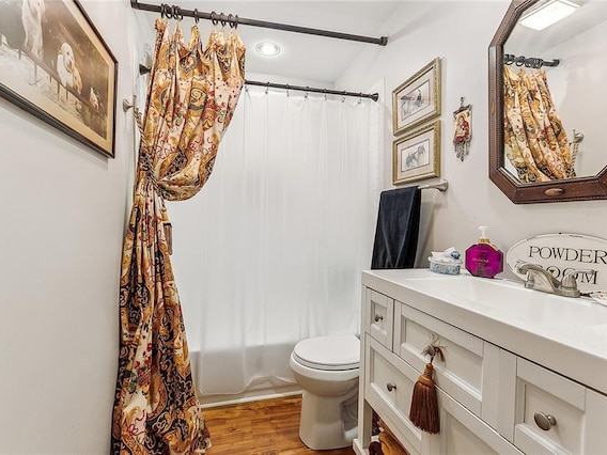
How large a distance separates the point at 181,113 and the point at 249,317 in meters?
1.27

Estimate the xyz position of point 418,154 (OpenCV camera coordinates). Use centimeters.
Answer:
(63, -40, 161)

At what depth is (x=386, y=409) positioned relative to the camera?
1059 millimetres

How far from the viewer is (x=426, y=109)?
1.53 meters

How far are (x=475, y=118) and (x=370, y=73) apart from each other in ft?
3.61

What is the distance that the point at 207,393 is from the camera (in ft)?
6.08

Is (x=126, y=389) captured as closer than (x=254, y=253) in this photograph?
Yes

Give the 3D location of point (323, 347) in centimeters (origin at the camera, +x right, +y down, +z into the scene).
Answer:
(11, 69, 170)

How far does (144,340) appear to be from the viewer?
49.4 inches

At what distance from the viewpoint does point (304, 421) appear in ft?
5.20

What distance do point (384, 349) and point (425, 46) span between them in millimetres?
1528

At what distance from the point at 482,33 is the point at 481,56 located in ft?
0.29

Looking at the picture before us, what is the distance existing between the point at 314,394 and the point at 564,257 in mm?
1252

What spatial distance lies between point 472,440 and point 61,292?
44.0 inches

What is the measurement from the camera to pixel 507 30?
1.10 metres

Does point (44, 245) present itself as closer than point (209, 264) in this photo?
Yes

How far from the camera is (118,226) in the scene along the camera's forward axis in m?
1.24

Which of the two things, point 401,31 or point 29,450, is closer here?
point 29,450

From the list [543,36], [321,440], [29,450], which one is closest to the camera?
[29,450]

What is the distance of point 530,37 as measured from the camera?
3.40 feet

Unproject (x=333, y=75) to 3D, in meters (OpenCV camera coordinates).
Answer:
(0.26, -1.29, 2.50)

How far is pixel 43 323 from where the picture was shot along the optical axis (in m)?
0.72

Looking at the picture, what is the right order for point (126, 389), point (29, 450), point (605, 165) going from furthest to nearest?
point (126, 389), point (605, 165), point (29, 450)
